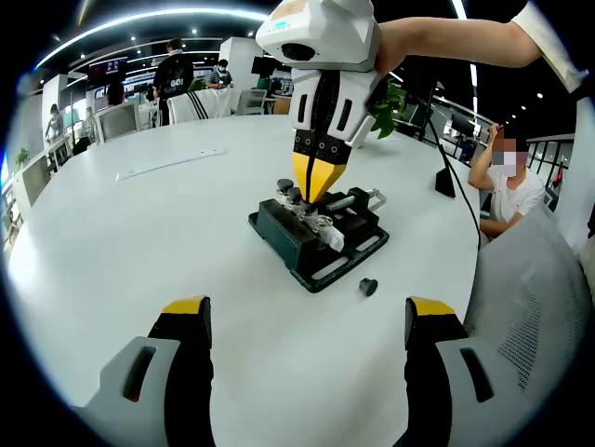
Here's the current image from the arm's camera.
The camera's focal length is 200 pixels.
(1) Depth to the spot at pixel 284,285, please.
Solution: Roughly 183 mm from the viewpoint.
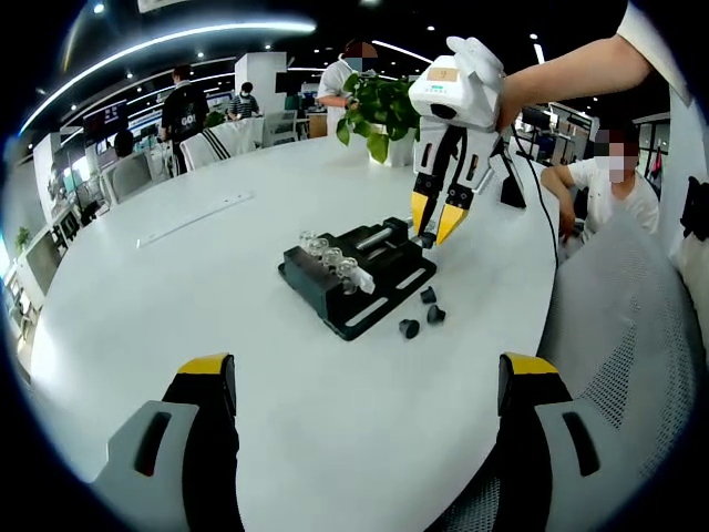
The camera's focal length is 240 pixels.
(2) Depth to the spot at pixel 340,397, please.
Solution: Roughly 161 mm from the viewpoint.
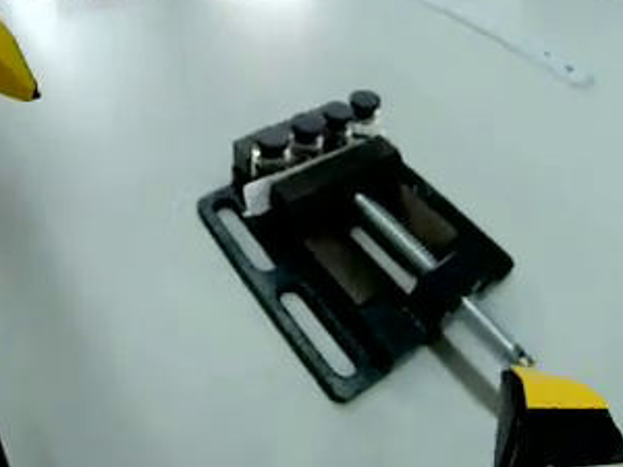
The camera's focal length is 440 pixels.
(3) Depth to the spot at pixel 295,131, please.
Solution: Roughly 240 mm from the viewpoint.
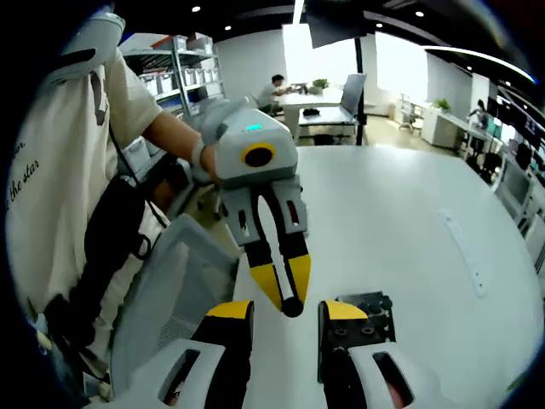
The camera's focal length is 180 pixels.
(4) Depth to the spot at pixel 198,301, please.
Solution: Roughly 293 mm from the viewpoint.
